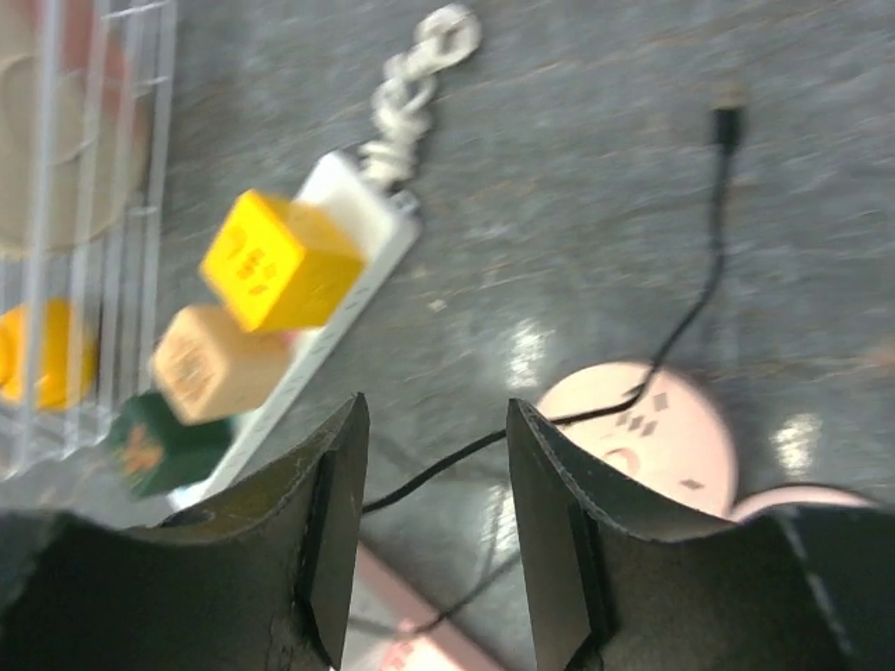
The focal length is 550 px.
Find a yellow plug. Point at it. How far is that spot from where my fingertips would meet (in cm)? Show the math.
Where the fingertips would meet: pixel (437, 413), depth ≈ 14.9 cm
Yellow plug: pixel (281, 264), depth ≈ 29.5 cm
Ahead = object depth - fingertip depth = 29.5 - 14.9 = 14.6 cm
Right of the fingertips ≈ -8.6 cm
Down from the fingertips ≈ -6.0 cm
Straight-line distance = √(ahead² + right² + down²) = √(14.6² + (-8.6)² + (-6.0)²) = 18.0 cm
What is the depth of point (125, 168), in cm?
45.5
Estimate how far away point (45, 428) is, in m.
0.566
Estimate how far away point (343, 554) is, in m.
0.112
